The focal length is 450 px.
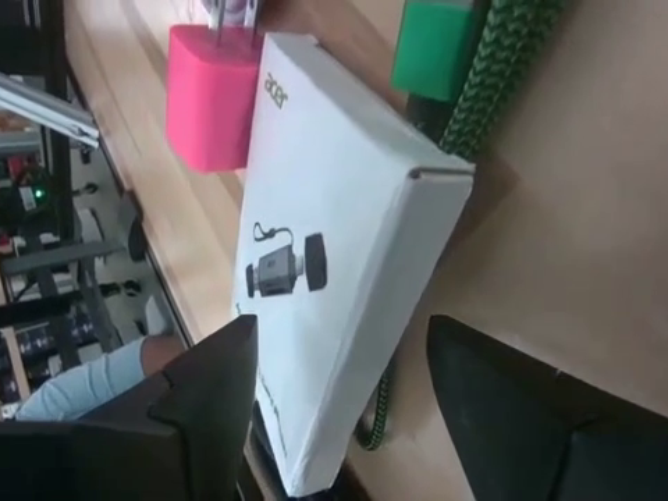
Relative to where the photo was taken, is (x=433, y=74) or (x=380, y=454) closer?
(x=433, y=74)

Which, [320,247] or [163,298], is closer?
[320,247]

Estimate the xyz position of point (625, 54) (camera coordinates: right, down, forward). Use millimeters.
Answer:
(49, -33, 80)

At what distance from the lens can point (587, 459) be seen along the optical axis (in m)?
0.057

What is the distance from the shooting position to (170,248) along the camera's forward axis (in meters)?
0.288

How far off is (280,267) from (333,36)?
0.069m

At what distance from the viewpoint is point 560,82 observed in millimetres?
89

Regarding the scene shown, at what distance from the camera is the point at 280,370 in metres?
0.140

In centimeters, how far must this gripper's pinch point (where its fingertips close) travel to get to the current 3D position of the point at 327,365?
1.0

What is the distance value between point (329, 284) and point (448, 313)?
0.037 m

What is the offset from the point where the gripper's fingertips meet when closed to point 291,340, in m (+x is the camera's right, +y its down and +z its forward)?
(-0.015, 0.007, 0.020)

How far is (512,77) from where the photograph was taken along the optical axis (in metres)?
0.085

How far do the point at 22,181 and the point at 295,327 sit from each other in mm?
582

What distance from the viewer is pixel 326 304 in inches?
4.19

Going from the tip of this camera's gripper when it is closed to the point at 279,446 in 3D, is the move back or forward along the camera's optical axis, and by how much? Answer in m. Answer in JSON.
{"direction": "forward", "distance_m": 0.039}

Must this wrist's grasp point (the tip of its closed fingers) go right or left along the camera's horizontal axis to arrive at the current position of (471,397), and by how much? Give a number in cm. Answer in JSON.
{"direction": "right", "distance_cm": 2.3}

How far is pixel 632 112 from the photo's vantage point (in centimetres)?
8.1

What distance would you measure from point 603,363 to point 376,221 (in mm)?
55

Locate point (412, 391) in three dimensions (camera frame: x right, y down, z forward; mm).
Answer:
(24, 43, 139)

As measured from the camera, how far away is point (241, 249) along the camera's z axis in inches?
6.57

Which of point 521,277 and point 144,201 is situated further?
point 144,201

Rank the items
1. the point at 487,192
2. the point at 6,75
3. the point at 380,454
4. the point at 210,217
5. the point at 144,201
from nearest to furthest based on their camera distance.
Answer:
the point at 487,192
the point at 380,454
the point at 210,217
the point at 144,201
the point at 6,75

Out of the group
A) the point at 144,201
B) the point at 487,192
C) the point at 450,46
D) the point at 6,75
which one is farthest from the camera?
the point at 6,75

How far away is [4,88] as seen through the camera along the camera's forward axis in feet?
1.188

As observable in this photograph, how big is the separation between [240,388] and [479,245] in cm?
6.4

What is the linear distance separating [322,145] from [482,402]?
62 mm

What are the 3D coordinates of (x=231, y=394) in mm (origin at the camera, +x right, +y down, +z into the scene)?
(-19, 26, 79)
